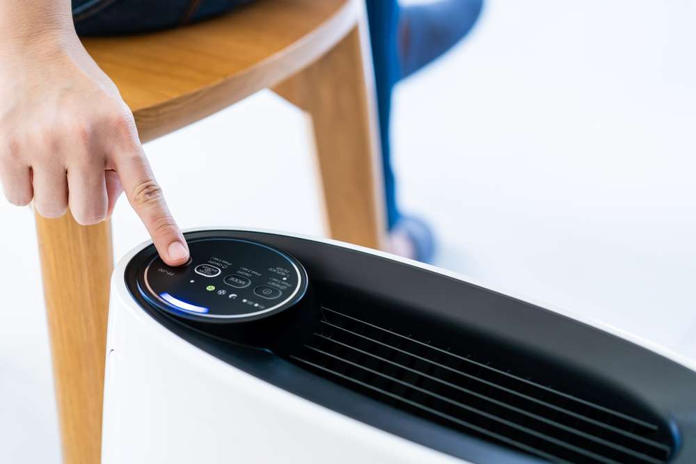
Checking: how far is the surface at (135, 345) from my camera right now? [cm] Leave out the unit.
81.4
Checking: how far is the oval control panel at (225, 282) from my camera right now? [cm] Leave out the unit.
84.6
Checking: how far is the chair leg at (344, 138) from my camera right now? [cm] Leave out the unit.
146.5
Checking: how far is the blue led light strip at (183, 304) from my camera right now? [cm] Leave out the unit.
82.1
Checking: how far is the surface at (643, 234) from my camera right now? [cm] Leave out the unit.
180.2
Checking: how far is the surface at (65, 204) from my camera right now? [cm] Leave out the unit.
90.7
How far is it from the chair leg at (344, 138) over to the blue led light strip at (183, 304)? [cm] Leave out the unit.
67.6
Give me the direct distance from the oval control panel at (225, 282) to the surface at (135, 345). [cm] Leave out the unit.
8.1
